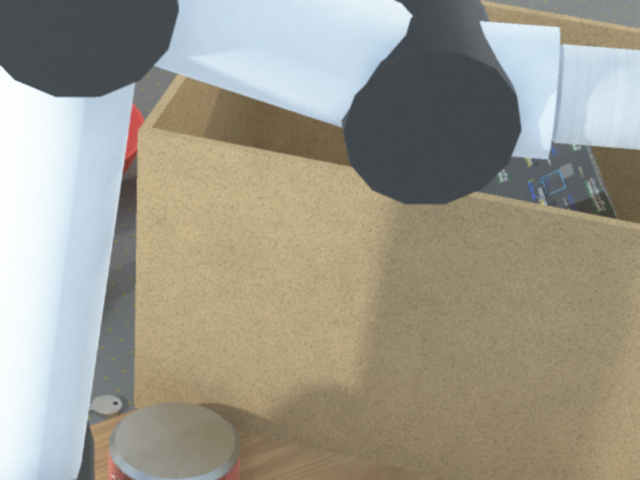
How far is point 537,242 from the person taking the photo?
117.8cm

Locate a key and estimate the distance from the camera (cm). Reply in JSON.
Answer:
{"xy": [106, 406], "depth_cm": 132.7}

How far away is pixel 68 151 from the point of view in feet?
3.027

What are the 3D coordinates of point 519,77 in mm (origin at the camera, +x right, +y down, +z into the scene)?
(101, -82, 987)

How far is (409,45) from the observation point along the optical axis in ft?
3.172

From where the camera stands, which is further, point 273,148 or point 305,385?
point 273,148

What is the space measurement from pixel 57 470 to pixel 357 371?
283 millimetres

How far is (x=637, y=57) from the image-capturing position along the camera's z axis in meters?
1.002

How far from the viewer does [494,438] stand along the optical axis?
4.152 ft

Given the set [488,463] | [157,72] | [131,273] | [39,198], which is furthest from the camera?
[157,72]

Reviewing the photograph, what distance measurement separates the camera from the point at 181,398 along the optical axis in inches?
51.91

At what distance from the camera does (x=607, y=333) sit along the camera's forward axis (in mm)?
1199

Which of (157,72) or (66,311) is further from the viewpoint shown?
(157,72)

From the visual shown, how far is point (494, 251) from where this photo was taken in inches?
46.82

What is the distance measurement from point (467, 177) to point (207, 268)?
0.976ft

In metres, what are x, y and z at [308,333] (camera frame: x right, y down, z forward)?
(-0.007, 0.060, 1.260)

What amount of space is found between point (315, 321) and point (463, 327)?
0.319ft

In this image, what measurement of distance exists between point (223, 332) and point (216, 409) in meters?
0.065
